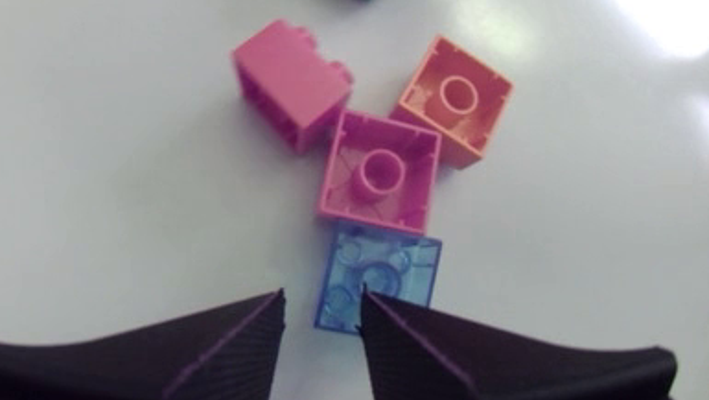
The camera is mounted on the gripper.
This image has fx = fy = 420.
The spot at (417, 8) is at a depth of 15.5 centimeters.
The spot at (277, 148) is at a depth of 13.8 centimeters.
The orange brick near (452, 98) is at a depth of 13.6 centimeters.
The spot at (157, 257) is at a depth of 12.6 centimeters.
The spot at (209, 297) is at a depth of 12.7 centimeters.
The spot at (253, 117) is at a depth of 13.8 centimeters.
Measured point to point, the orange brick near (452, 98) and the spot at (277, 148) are 6.1 centimeters apart.
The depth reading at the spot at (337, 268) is 12.6 centimeters.
